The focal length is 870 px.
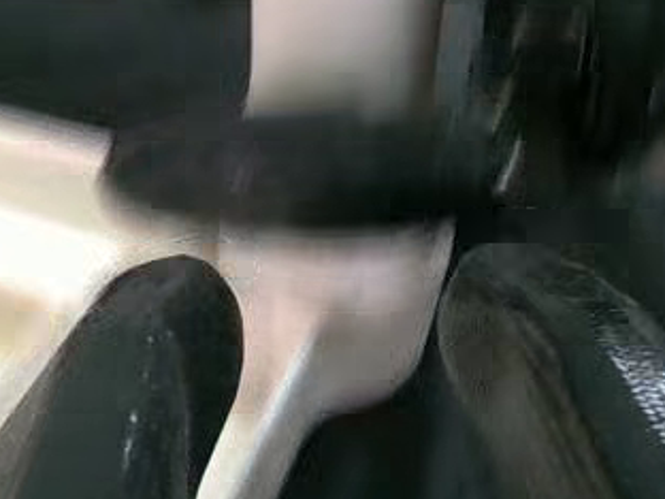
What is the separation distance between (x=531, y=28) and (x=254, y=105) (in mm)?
51

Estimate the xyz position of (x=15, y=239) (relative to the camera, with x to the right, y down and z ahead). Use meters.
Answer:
(-0.081, -0.002, 0.216)

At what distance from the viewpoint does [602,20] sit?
0.458ft

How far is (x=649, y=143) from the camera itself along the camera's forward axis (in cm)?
14.8

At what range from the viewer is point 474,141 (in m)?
0.155

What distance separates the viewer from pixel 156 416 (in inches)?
2.59

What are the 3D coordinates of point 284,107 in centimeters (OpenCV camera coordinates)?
(-0.9, -2.6, 15.8)

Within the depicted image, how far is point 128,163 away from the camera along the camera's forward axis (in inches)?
6.35

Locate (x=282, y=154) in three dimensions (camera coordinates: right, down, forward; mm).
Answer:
(-9, -17, 152)

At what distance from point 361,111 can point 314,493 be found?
0.090 meters

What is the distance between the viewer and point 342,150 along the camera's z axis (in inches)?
5.94

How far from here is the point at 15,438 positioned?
2.54 inches

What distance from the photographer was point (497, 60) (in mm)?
150

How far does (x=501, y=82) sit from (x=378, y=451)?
9.7 cm

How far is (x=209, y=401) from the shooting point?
0.084 meters

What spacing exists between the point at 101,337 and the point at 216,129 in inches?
3.54

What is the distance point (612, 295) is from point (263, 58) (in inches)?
3.83

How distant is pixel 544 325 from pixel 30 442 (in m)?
0.043
